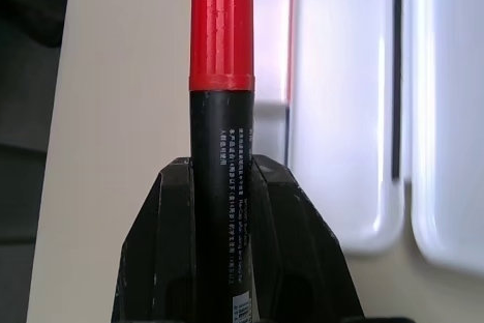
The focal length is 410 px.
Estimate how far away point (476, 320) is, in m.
0.168
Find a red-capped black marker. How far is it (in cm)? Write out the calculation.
Position in the image: (222, 35)
Opposite edges: (191, 154), (250, 154)
Size in pixels = 250 - 191 = 59 px
Real size ≈ 1.6 cm
Depth = focal length × real size / size in pixels = 410 × 1.6 / 59 = 11.1 cm
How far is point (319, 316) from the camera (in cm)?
7.0
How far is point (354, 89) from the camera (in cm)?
17.9
